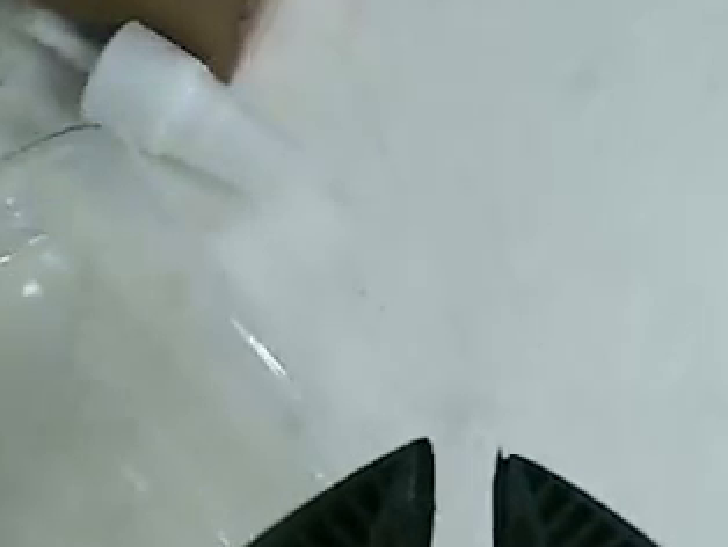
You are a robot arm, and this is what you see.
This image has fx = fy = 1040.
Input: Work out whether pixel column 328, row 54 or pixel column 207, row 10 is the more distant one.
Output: Pixel column 328, row 54.
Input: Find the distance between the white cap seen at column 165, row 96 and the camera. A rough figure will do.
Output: 0.23 m.
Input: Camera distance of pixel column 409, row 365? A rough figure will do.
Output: 0.24 m.
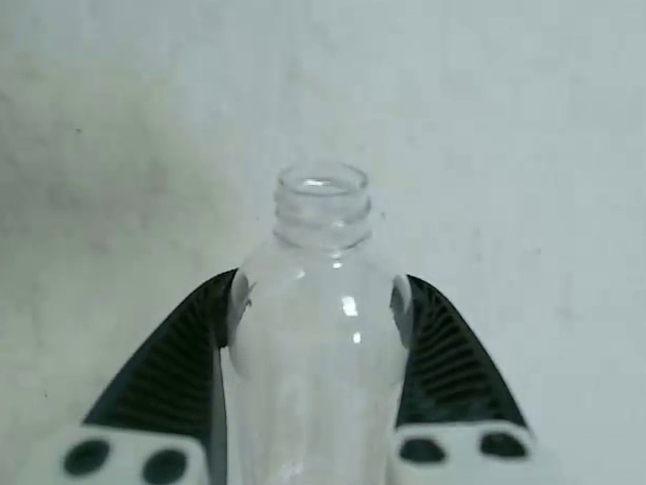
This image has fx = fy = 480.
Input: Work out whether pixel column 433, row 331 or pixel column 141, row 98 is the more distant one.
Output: Pixel column 141, row 98.
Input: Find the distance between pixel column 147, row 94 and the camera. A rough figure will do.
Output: 0.21 m.
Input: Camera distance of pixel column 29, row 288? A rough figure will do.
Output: 0.21 m.
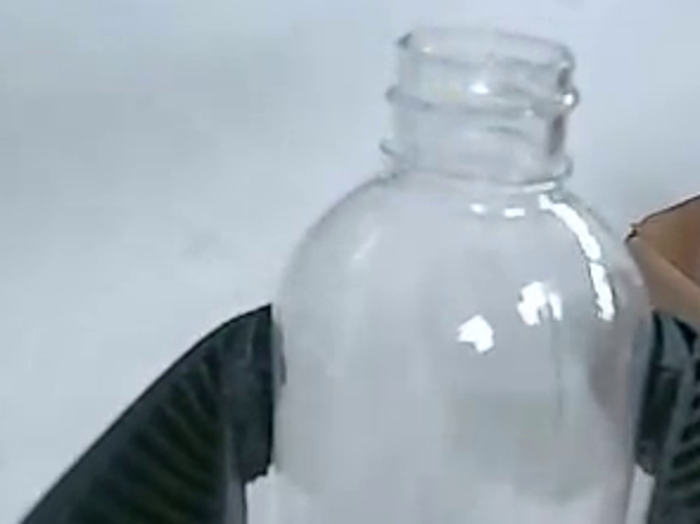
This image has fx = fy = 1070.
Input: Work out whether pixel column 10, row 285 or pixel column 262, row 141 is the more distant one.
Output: Pixel column 262, row 141.
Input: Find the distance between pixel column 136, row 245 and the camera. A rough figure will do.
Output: 0.35 m.
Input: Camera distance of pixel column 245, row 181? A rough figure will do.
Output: 0.37 m.
